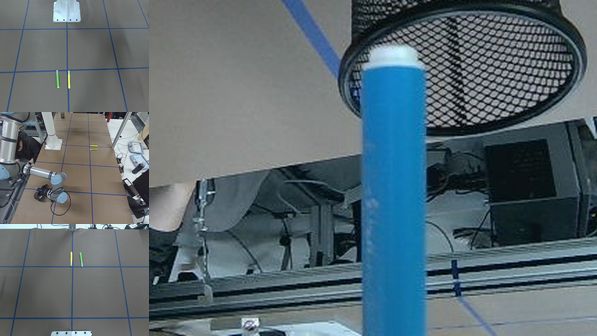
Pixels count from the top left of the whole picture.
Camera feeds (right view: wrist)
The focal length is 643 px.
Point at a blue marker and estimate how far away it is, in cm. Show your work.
Location: (392, 253)
Opposite edges: (363, 253), (425, 253)
Apparent size = 425 - 363 = 62 px
Physical size ≈ 1.4 cm
Depth = focal length · physical size / apparent size = 643 · 1.4 / 62 = 14.5 cm
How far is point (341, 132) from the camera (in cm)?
48.6
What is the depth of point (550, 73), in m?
0.263
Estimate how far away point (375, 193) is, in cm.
14.0
